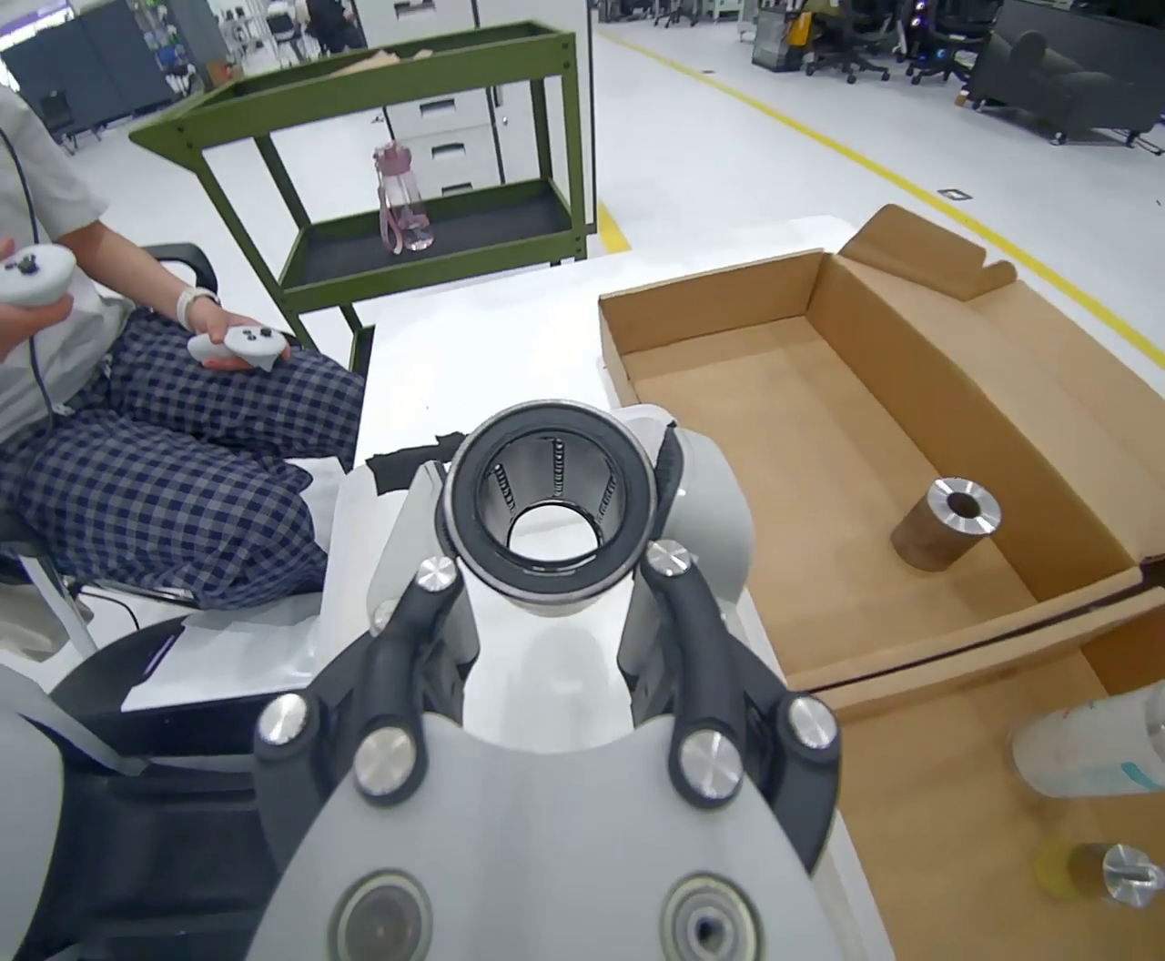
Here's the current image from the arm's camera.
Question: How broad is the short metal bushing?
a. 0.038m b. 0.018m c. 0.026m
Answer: a

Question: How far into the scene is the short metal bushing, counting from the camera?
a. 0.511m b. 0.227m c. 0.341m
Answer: b

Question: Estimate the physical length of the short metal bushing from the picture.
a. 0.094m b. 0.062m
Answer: b

